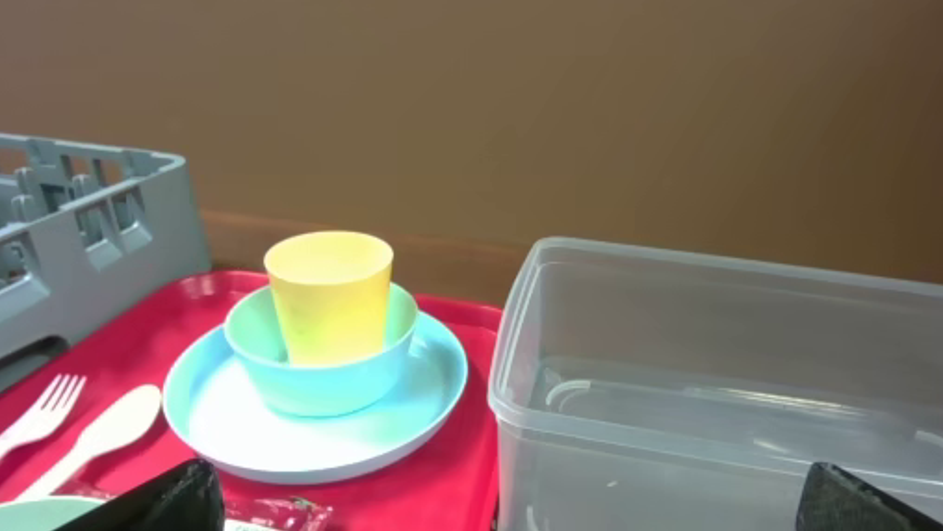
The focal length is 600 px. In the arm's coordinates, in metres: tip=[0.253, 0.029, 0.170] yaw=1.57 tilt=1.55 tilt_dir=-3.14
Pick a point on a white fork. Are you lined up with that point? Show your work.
White fork: pixel (36, 426)
Spot straight below the gripper: below the picture
Gap right in the picture ≈ -0.261 m
Gap up in the picture ≈ 0.195 m
Picture right, in the arm's axes = (cos(yaw), sin(yaw)) = (cos(1.57), sin(1.57)) = (0.001, 1.000)
Picture up, in the arm's axes = (-sin(yaw), cos(yaw)) = (-1.000, 0.001)
Move = gap right × picture right + gap up × picture up = -0.261 × (0.001, 1.000) + 0.195 × (-1.000, 0.001) = (-0.195, -0.261) m
Goal = tip + move = (0.253, 0.029) + (-0.195, -0.261) = (0.058, -0.232) m
Distance to move = √((-0.195)² + (-0.261)²) = 0.326 m
Lined up (within 0.02 m)? 0.326 ≥ 0.02, so no
